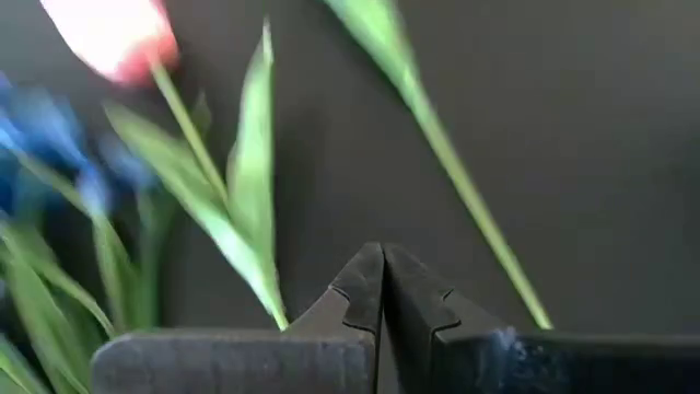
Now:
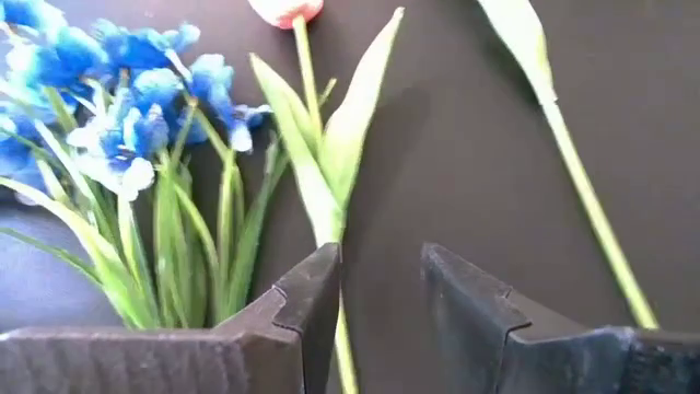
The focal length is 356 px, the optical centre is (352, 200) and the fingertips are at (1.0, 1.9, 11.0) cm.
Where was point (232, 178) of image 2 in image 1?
[108, 236]
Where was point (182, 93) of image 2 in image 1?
[14, 156]
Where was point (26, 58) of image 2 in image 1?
out of view
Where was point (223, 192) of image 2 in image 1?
[101, 252]
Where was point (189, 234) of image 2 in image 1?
[68, 306]
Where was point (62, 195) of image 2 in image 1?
out of view
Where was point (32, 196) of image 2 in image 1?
out of view
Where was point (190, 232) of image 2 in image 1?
[69, 304]
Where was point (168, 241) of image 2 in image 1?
[41, 318]
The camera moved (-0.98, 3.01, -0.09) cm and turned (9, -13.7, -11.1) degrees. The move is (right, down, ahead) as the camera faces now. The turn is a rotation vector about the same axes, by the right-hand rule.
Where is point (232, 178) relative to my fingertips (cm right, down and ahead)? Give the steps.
In image 1: (108, 236)
Lens distortion: small
With the camera's turn undone = (108, 236) rotated by (-9, 13.7, 11.1) degrees = (207, 250)
Shift in y = 250 - 178 = 72 px
Pixels from centre = 250 - 200 = 50 px
Depth = (focal length * move down - pixels from centre * move ahead) / shift = (356 * 3.01 - 50 * (-0.09)) / 72 = (1071.56 - (-4.5)) / 72 = 1076.06 / 72 = 14.9 cm
Right of the camera = (x - centre x) * depth / focal length = (232 - 352) * 14.9 / 356 = -5.0 cm
Down from the camera = (y - centre y) * depth / focal length = (178 - 200) * 14.9 / 356 = -0.9 cm
From the fingertips = (right, down, depth) - fingertips = (-5.0, -0.9, 14.9) - (1.0, 1.9, 11.0) = (-6.0, -2.8, 3.9) cm
Would the fingertips close on that exact spot? no
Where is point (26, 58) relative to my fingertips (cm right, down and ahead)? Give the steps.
In image 1: out of view, so can't triangulate
Estimated depth ≈ 14.3 cm
Right of the camera ≈ -13.3 cm
Down from the camera ≈ -5.8 cm
From the fingertips = (right, down, depth) - fingertips = (-13.3, -5.8, 14.3) - (1.0, 1.9, 11.0) = (-14.3, -7.7, 3.3) cm
Would the fingertips close on that exact spot? no
